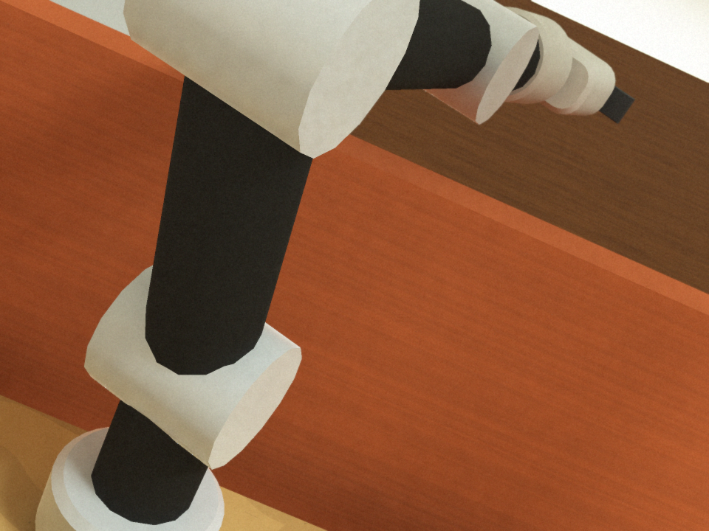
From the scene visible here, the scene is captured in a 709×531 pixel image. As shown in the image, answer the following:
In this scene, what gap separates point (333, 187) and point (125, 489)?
15.5cm

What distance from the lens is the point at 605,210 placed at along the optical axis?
3.132 metres

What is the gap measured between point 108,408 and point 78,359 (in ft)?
0.102

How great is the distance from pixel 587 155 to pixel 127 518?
10.080 feet

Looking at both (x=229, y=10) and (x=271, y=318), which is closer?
(x=229, y=10)

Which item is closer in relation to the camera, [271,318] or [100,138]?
[100,138]

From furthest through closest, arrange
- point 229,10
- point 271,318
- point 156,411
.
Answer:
point 271,318
point 156,411
point 229,10

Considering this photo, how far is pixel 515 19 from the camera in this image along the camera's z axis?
570 millimetres

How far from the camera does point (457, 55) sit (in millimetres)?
486

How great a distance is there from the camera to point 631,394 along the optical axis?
0.536m

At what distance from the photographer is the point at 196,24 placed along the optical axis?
1.004 feet

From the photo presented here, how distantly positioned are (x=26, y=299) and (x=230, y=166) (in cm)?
25.3

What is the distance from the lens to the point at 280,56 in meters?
0.297

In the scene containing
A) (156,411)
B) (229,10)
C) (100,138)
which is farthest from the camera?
(100,138)

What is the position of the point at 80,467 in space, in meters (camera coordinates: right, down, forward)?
(-0.113, 0.083, 0.477)

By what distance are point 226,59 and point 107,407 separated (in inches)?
12.57

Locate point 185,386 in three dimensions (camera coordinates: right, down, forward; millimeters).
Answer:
(-61, 44, 418)

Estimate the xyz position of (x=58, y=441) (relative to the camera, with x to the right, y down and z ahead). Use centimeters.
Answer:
(-13.6, 8.1, 53.2)

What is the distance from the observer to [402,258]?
517 millimetres

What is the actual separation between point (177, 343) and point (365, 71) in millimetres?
135

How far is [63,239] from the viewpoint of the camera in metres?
0.538

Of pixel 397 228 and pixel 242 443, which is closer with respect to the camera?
pixel 242 443

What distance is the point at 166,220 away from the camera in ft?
1.235
